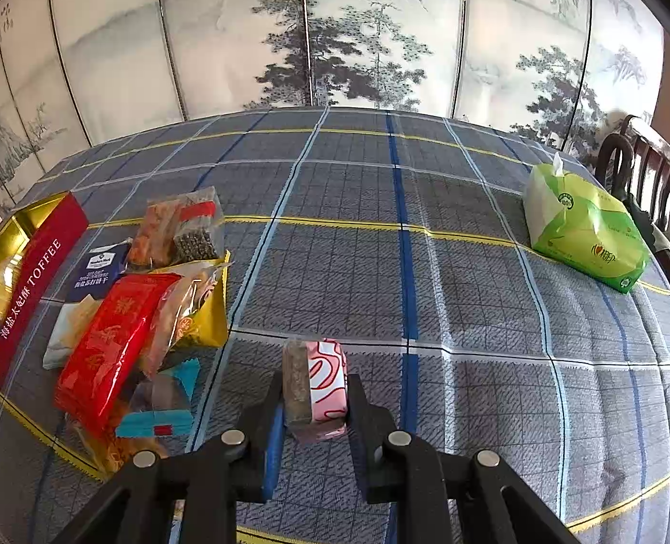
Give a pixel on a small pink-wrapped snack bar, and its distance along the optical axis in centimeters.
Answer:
(318, 384), 9.8 centimeters

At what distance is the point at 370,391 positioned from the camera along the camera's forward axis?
14.1 cm

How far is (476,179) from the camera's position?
0.302m

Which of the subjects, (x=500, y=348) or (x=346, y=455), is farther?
(x=500, y=348)

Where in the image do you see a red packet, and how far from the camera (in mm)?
[109,341], 126 mm

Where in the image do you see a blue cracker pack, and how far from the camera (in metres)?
[98, 269], 0.182 metres

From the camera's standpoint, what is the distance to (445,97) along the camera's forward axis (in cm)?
84.4

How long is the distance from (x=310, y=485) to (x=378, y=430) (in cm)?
6.4

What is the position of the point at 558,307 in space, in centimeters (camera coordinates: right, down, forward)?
(17.2, 2.1, 17.7)

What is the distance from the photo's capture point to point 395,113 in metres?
0.459

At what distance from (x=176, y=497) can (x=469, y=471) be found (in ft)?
0.263

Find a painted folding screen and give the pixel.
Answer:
(320,44)

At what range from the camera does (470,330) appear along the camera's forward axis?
16.4cm

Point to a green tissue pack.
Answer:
(584, 231)

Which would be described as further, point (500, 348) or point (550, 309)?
point (550, 309)

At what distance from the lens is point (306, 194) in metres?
0.265

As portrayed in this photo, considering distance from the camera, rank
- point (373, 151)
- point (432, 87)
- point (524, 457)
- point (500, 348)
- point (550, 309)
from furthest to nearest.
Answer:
point (432, 87)
point (373, 151)
point (550, 309)
point (500, 348)
point (524, 457)

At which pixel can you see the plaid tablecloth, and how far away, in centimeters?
(416, 269), 19.9 centimeters

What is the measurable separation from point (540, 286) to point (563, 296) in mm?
25

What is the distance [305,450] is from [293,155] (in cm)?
30.4

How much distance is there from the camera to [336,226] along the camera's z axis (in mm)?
233

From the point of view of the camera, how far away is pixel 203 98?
0.859m

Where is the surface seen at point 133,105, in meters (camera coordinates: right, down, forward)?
(-0.761, -0.689, 0.817)
